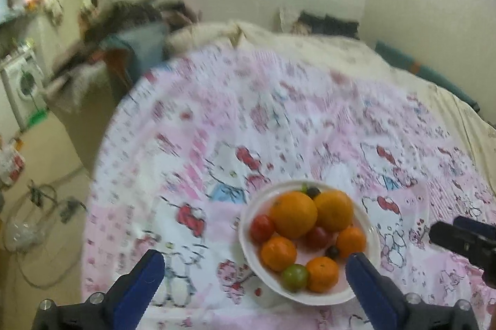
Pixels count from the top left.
Right or left: which way would the pink strawberry-patterned plate @ column 341, row 293 need to move to be horizontally centred in the frame?
[A] left
[B] right
[A] left
right or left: where does the pink strawberry-patterned plate @ column 341, row 293 have to go to get to the red tomato @ column 261, row 231?
[A] left
[B] right
[A] left
To get to the red tomato @ column 261, row 231, what vertical direction in the photo does the pink strawberry-patterned plate @ column 341, row 293 need to move in?
[A] down
[B] up
[B] up
Is the red tomato @ column 261, row 231 narrow enough to fit between the fingers when they open to 10 millimeters?
[A] Yes
[B] No
[B] No
